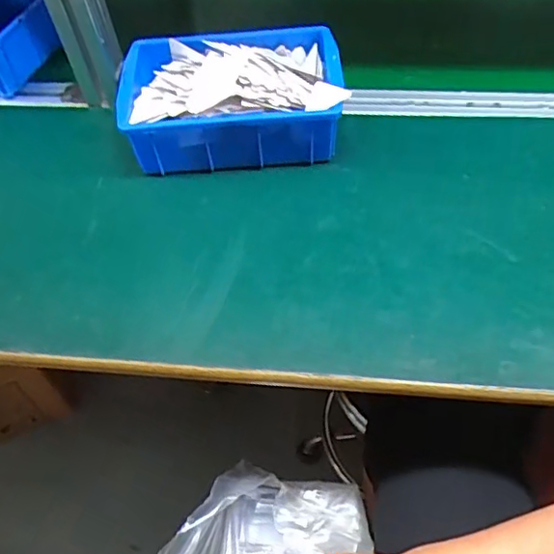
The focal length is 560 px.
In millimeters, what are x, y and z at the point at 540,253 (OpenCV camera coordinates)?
(219, -20, 466)

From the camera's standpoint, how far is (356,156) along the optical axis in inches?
21.37

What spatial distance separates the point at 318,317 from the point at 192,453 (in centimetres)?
73.4

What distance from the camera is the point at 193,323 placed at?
446mm

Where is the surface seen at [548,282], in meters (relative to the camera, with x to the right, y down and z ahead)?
(0.218, 0.004, 0.450)

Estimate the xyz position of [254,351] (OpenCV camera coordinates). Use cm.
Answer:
(-1.7, 5.7, 42.9)

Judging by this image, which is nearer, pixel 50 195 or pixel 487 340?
pixel 487 340

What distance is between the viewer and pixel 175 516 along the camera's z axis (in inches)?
41.44

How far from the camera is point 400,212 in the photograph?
501 millimetres

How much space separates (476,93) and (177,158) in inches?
12.46

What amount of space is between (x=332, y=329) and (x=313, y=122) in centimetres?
18.6

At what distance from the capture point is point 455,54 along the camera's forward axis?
2.720ft

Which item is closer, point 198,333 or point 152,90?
point 198,333

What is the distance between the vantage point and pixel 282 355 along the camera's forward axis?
16.79 inches

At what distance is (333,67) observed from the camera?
53.2 cm

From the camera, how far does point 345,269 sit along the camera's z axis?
467 millimetres

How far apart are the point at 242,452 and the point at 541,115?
0.797 metres

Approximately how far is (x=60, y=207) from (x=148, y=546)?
2.489 feet

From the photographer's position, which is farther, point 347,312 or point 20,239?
point 20,239

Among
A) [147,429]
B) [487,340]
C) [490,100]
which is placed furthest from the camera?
[147,429]

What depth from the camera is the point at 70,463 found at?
107.2 centimetres

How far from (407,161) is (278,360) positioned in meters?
0.236

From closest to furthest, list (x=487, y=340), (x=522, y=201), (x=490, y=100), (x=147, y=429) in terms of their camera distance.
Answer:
(x=487, y=340)
(x=522, y=201)
(x=490, y=100)
(x=147, y=429)
